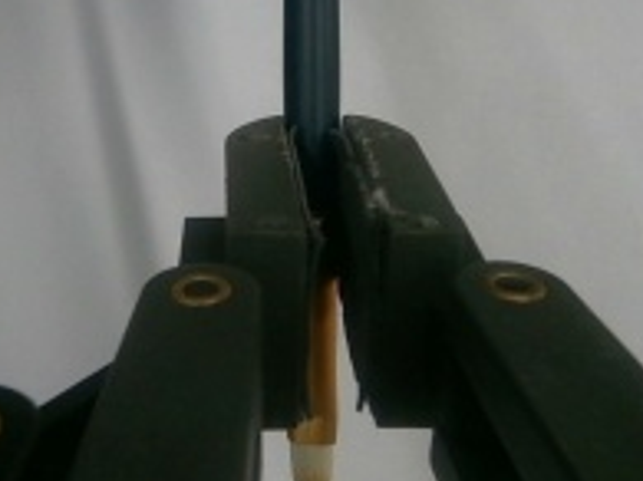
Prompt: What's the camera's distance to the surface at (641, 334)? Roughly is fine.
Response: Roughly 0.19 meters.

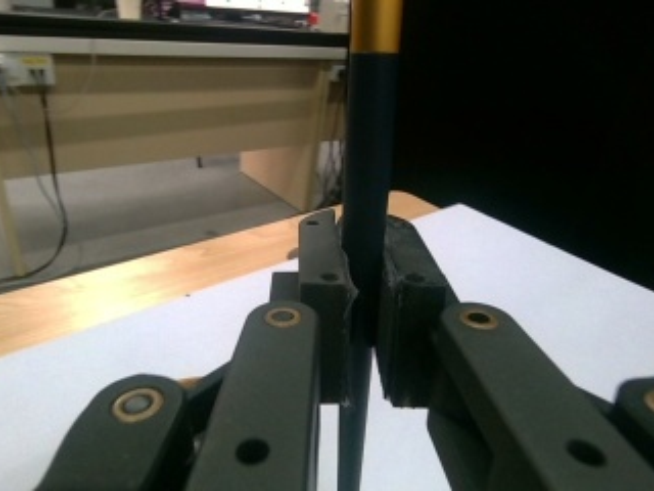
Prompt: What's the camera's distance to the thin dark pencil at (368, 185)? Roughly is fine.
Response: Roughly 0.09 meters.

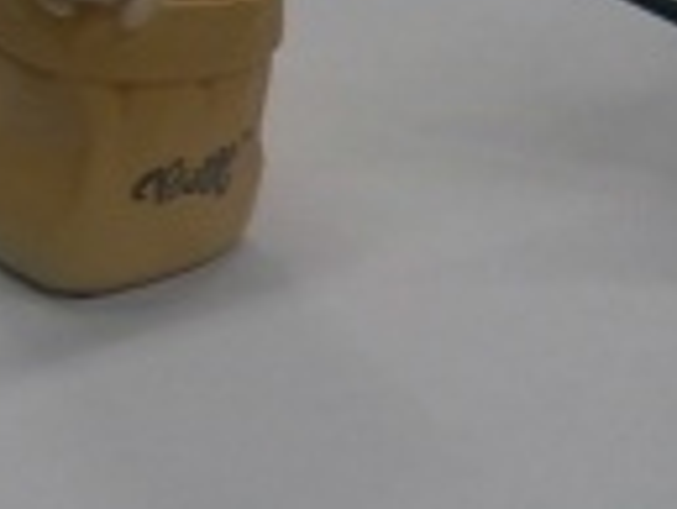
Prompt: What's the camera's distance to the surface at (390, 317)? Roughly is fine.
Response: Roughly 0.32 meters.

